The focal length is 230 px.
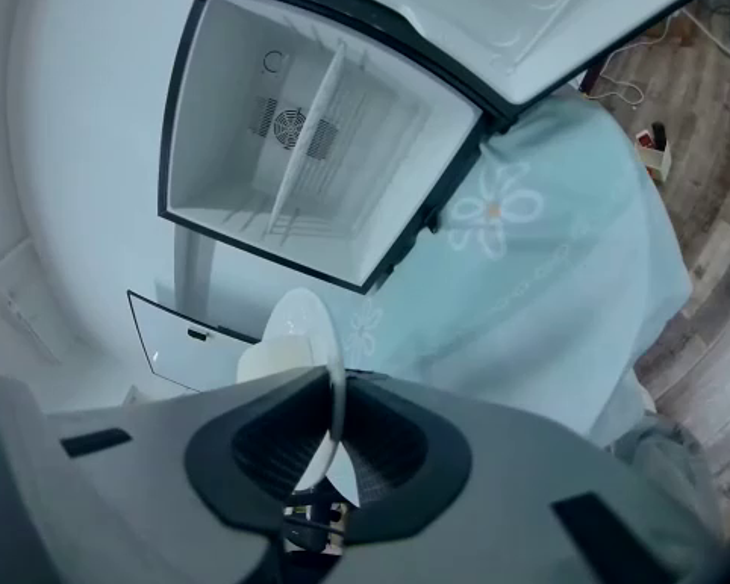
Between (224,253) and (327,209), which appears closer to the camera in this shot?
(327,209)

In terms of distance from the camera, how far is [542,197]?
0.675ft

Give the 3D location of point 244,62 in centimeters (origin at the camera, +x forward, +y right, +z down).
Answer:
(25.8, -21.2, -42.0)

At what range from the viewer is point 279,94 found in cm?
34.8

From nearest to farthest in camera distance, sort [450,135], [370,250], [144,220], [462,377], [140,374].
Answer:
1. [462,377]
2. [450,135]
3. [370,250]
4. [144,220]
5. [140,374]

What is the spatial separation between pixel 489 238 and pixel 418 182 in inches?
6.58

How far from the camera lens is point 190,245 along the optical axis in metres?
1.008

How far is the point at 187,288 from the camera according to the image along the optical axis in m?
1.188

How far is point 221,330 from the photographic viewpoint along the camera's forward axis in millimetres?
1107

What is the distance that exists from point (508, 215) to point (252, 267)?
1.210 metres

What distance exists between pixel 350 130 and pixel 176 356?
1772mm

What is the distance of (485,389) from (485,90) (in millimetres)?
331

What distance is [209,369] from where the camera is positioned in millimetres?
1412

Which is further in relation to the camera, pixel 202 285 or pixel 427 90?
pixel 202 285

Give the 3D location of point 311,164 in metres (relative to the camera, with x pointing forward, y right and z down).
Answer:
(0.469, -0.121, -0.297)

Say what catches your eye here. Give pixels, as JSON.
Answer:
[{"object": "plate", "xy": [306, 339]}]

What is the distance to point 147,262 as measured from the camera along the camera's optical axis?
3.016ft

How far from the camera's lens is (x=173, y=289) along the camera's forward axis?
106.9 cm
